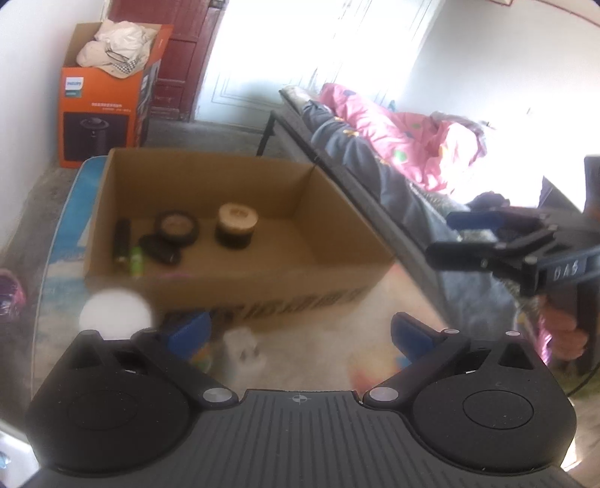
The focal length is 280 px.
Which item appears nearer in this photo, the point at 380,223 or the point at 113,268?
the point at 113,268

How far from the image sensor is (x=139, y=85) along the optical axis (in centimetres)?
87.3

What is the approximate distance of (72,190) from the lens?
335mm

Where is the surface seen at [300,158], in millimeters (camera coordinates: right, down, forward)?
(-3, -371, 1128)

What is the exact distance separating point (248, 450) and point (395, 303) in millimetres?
411

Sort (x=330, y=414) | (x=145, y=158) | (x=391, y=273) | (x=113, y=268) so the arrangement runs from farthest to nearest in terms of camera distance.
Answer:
(x=391, y=273) > (x=145, y=158) > (x=113, y=268) > (x=330, y=414)

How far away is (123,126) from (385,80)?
2064mm

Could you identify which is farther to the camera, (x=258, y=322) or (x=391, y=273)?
(x=391, y=273)

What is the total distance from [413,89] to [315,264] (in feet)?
8.648

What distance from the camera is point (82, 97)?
79.5 cm

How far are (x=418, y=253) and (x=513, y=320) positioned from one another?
25.1cm

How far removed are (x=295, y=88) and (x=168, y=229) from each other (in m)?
1.135

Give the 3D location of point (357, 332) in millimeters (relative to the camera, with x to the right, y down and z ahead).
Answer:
(74, 109, 350)

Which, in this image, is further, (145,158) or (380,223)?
(380,223)

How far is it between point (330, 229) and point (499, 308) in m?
0.358

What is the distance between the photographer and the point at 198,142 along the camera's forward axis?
5.268ft

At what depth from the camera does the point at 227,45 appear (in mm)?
1482

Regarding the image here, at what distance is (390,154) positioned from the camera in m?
0.849

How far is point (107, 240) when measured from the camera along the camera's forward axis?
246 mm

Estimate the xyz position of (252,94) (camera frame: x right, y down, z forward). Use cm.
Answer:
(-35.4, -111.4, 181.6)

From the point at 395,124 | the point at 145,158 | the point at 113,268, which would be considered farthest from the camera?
the point at 395,124

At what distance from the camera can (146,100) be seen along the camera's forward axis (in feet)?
3.588

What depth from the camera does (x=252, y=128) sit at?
2.007 meters
